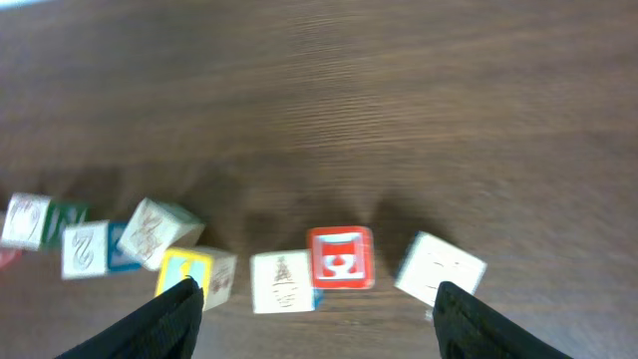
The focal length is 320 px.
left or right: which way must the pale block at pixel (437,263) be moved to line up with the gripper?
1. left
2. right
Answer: 1
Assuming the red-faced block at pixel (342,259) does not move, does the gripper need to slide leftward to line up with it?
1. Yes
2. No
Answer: 2
